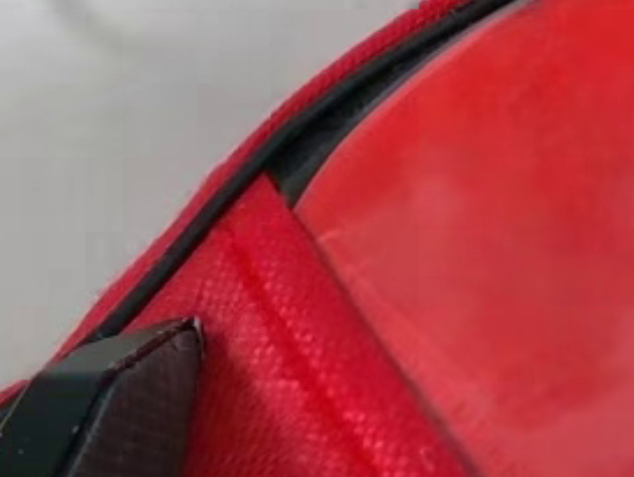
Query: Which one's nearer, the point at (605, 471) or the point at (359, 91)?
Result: point at (605, 471)
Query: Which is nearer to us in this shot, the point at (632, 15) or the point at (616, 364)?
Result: point at (616, 364)
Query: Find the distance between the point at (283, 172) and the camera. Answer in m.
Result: 0.120
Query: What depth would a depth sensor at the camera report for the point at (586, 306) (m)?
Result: 0.104
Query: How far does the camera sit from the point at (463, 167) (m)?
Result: 0.115
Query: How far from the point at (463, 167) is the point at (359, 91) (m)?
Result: 0.019
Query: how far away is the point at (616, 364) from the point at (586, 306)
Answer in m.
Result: 0.008
